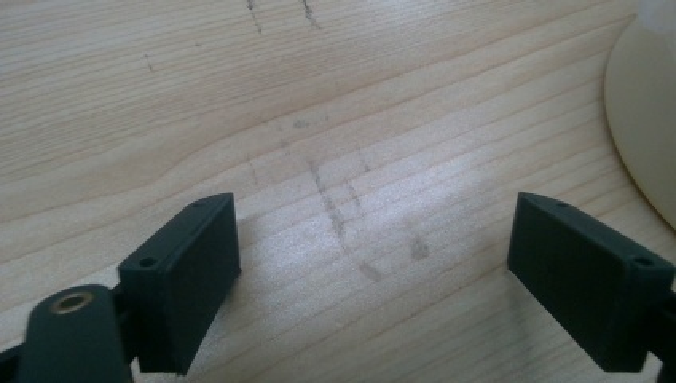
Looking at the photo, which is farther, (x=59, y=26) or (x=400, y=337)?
(x=59, y=26)

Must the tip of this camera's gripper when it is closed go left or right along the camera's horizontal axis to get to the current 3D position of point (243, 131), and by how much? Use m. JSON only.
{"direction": "left", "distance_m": 0.044}

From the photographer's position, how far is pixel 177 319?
64 millimetres

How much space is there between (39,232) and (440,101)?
0.473ft

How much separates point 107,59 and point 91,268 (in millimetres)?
78

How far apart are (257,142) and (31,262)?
0.257 feet

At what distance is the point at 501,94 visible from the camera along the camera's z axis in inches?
5.34

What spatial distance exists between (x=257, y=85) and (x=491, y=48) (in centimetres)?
9.7

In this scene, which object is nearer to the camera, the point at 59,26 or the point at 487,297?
the point at 487,297

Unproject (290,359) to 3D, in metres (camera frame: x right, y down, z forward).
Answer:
(-0.014, 0.049, 0.101)

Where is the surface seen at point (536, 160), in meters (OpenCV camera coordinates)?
(0.073, -0.012, 0.127)

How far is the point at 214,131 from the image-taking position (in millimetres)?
123

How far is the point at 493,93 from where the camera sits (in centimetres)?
13.6

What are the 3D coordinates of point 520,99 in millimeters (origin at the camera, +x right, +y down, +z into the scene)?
(72, -36, 136)

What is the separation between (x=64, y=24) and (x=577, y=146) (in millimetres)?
204

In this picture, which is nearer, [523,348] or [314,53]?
[523,348]

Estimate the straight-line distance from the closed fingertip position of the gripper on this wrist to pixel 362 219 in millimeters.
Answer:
4

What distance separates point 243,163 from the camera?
120 mm

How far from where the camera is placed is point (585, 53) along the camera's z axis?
5.72 inches

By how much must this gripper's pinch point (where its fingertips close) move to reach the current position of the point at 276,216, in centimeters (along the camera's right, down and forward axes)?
(-3.0, 0.1, 0.1)

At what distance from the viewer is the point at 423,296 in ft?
0.359

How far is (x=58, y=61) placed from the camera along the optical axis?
0.128m

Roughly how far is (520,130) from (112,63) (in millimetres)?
157

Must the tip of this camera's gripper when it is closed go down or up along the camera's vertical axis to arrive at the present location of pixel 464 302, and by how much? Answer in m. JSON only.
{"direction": "down", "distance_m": 0.028}

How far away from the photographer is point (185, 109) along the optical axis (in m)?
0.125
